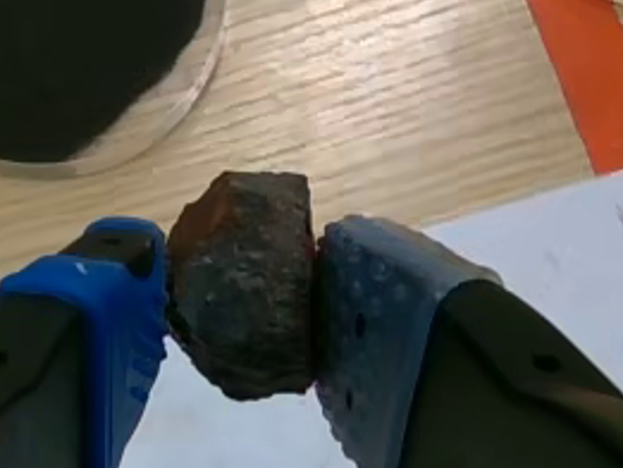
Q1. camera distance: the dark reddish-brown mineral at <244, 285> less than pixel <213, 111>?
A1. Yep

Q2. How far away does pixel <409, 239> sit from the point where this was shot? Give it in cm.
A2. 13.4 cm

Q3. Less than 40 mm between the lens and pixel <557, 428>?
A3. Nope

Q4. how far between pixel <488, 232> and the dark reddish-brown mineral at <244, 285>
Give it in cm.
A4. 11.0 cm

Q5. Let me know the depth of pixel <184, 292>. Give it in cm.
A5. 13.6 cm

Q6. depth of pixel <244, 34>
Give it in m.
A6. 0.240 m

